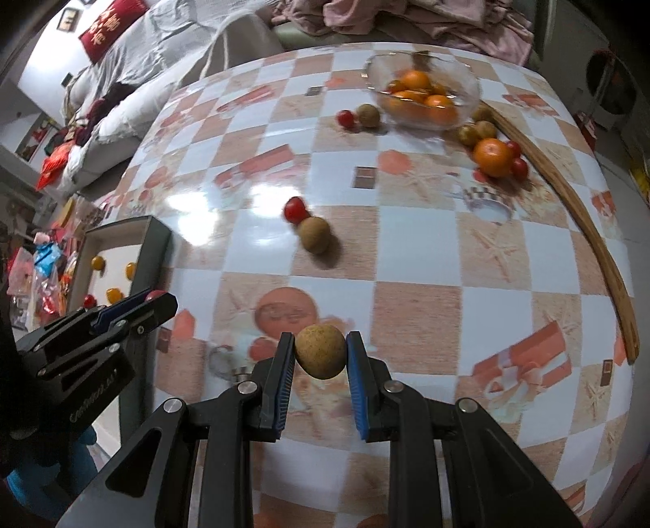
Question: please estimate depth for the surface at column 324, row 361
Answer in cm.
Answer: 10.2

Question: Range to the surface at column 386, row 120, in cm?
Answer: 22.1

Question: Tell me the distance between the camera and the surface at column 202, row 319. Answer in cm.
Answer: 20.4

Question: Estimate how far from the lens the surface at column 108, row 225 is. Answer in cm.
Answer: 24.8

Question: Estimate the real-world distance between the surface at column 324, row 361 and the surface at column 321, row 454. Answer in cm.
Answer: 10.4

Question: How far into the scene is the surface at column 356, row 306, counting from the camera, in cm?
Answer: 17.6

